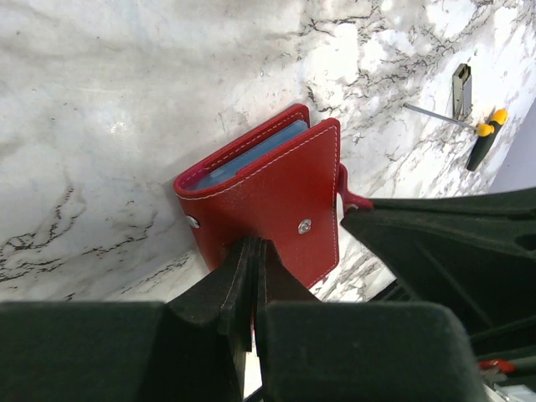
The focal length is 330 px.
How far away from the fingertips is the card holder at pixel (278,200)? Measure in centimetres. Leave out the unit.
2.4
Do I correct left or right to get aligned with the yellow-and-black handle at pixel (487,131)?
right
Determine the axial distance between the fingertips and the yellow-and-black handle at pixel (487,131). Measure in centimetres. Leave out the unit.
22.3
